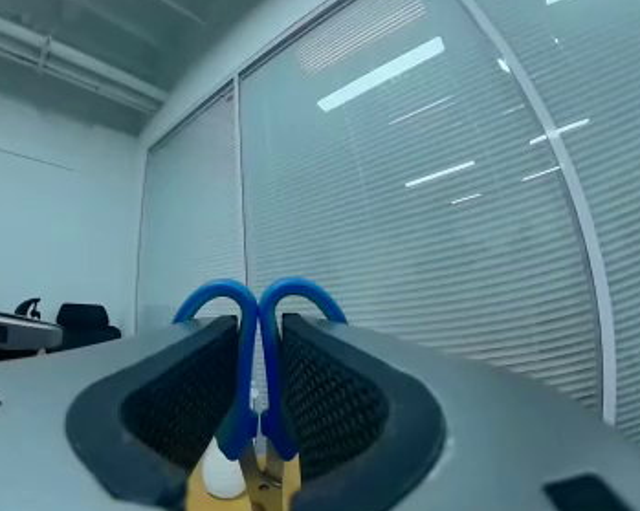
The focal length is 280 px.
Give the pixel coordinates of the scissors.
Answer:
[259,359]

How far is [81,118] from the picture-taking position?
1487mm

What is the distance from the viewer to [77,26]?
1162 mm

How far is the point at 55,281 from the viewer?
1348 millimetres

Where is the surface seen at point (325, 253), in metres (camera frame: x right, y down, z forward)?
(0.019, -0.005, 0.958)

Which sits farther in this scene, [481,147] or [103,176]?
[103,176]

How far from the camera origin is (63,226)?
1.397m

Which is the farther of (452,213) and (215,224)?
(215,224)

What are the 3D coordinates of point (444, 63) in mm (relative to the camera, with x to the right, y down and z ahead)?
(427, -573, 729)

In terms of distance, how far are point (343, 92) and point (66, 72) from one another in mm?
1878

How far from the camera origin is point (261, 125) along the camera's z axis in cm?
115.4

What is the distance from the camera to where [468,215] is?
722 millimetres

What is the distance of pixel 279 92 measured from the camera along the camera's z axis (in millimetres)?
1105

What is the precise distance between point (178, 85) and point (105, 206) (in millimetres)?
1090

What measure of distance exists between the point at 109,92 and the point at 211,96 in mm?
941

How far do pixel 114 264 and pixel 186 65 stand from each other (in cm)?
161.9

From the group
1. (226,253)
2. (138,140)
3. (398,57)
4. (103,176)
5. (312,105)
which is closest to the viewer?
(398,57)

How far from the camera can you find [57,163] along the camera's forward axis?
53.23 inches
